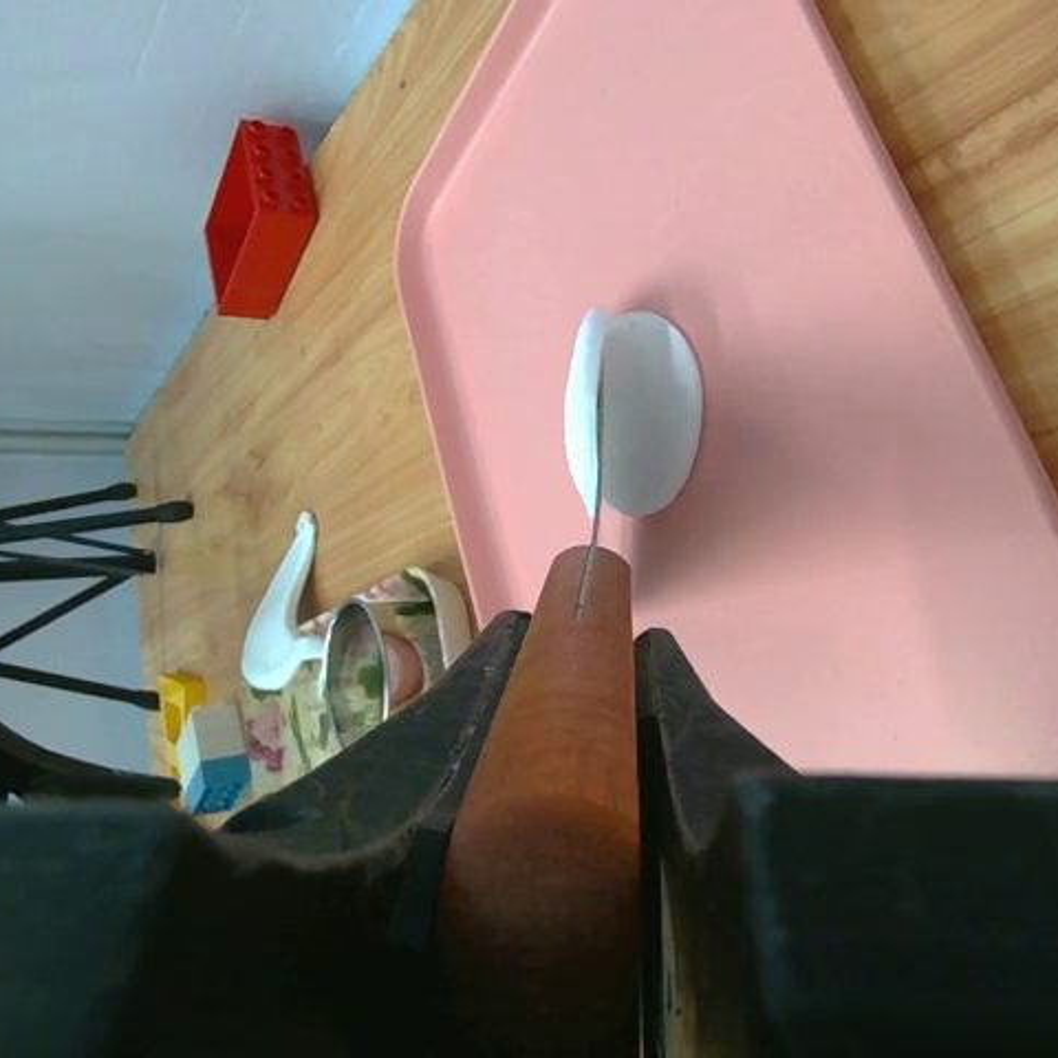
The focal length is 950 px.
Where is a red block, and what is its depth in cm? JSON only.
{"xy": [258, 225], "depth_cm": 51.0}
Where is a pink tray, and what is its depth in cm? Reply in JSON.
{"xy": [662, 177], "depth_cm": 28.5}
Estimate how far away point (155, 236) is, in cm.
63.7
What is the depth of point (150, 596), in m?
0.904
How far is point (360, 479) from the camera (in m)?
0.484
